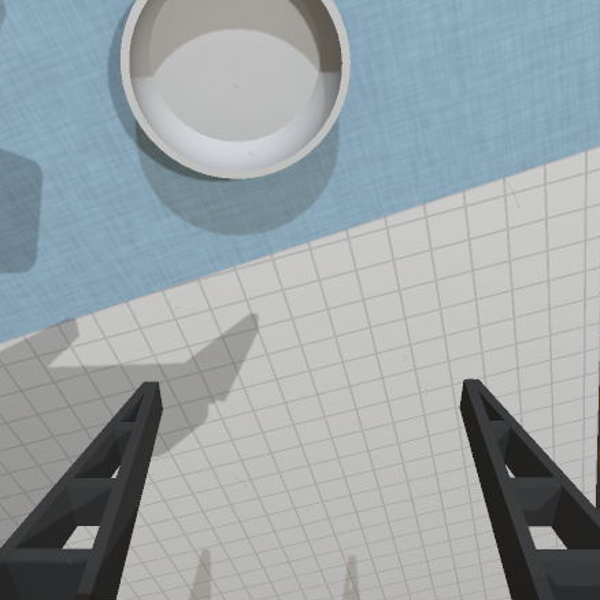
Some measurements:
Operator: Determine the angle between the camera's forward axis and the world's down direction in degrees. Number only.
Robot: 36
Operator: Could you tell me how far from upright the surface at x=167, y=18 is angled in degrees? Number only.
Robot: 90
